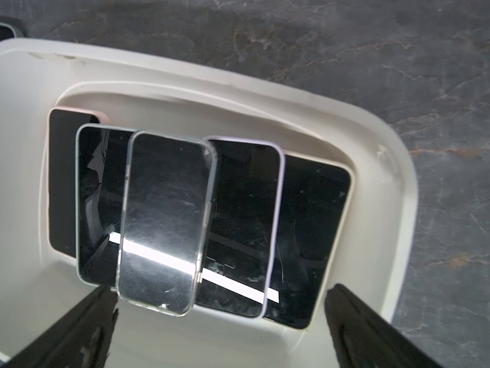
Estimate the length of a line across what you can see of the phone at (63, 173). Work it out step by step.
Physical size ≈ 14.4 cm
Endpoints: (48, 238), (80, 108)
Apparent size = √((80 - 48)² + (238 - 108)²) = 134 px
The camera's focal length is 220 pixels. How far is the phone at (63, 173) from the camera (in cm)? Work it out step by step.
Distance = focal length · physical size / apparent size = 220 · 14.4 / 134 = 23.6 cm
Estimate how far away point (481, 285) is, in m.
0.216
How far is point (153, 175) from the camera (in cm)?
18.7
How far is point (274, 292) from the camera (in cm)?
20.0
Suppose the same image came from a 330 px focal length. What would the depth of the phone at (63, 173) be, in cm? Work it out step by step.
Distance = focal length · physical size / apparent size = 330 · 14.4 / 134 = 35.5 cm
